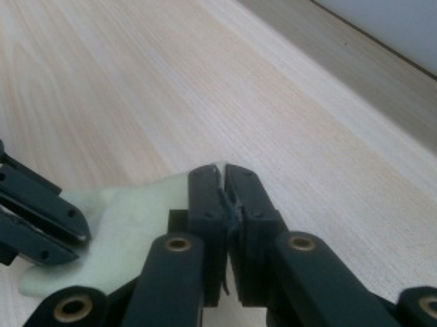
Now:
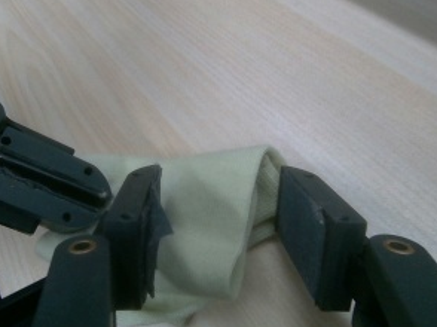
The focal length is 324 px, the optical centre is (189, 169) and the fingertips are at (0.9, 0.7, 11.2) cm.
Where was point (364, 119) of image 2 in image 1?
[328, 175]
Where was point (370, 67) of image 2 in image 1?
[338, 130]
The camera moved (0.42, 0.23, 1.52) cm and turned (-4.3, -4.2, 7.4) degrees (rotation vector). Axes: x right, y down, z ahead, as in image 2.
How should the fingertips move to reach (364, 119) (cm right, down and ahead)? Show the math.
Same point in image 1: (328, 175)
Lens distortion: small, but the shift is too small to rely on once the turn is undone
Depth ≈ 12.4 cm
Right of the camera = (x − centre x) × depth / focal length = (364 − 189) × 12.4 / 324 = 6.7 cm
Down from the camera = (y − centre y) × depth / focal length = (119 − 169) × 12.4 / 324 = -1.9 cm
From the fingertips = (right, down, depth) − fingertips = (6.7, -1.9, 12.4) − (0.9, 0.7, 11.2) = (5.8, -2.6, 1.2) cm
Between the fingers? no
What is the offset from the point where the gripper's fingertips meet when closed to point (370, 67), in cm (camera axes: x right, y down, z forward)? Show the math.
Same point in image 1: (338, 130)
Lens distortion: small
With the camera's turn undone = (338, 130) rotated by (4.3, 4.2, -7.4) degrees = (362, 82)
Shift in y = 82 − 67 = 15 px
Pixels from centre = 82 − 169 = -87 px
Depth = (focal length × move down − pixels from centre × move ahead) / shift = (324 × 0.23 − (-87) × 1.52) / 15 = (74.52 − (-132.24)) / 15 = 206.76 / 15 = 13.8 cm
Right of the camera = (x − centre x) × depth / focal length = (370 − 189) × 13.8 / 324 = 7.7 cm
Down from the camera = (y − centre y) × depth / focal length = (67 − 169) × 13.8 / 324 = -4.3 cm
From the fingertips = (right, down, depth) − fingertips = (7.7, -4.3, 13.8) − (0.9, 0.7, 11.2) = (6.8, -5.0, 2.6) cm
Between the fingers? no
